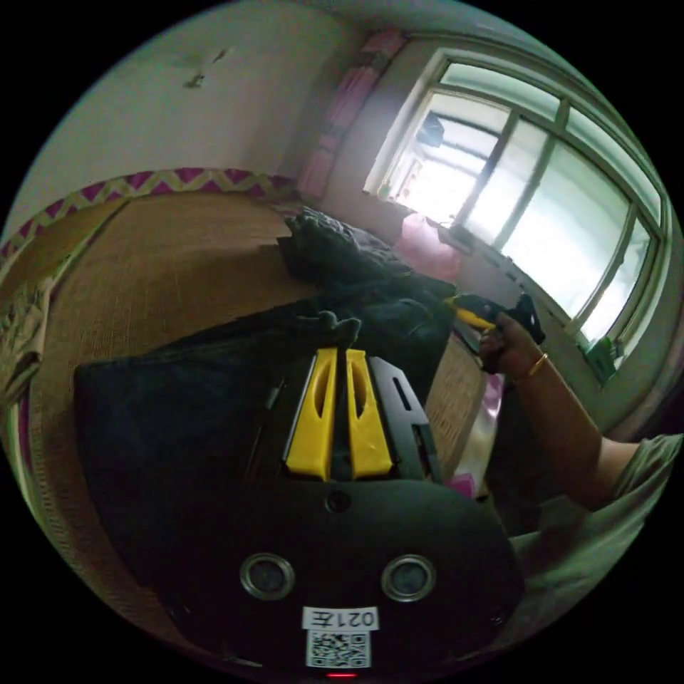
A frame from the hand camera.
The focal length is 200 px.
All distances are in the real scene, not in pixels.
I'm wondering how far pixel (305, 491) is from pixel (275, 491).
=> 9 mm
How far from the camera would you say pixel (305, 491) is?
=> 48 mm
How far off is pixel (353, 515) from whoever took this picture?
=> 42 mm
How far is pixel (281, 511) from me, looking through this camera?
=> 42 mm
